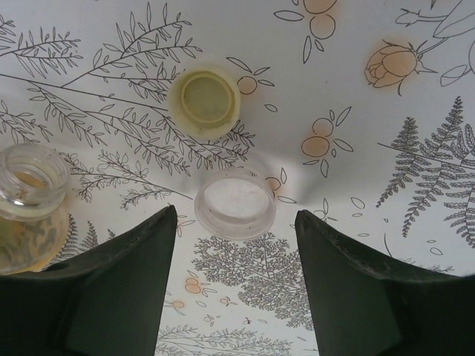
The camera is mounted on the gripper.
[request] with the whitish cap at 234,202 as reference, is the pale yellow cap at 204,102 up or down in the image
[reply] Up
[request] Should the pale yellow cap at 204,102 be moved right in order to line up with the stationary gripper? Yes or no?
[reply] Yes
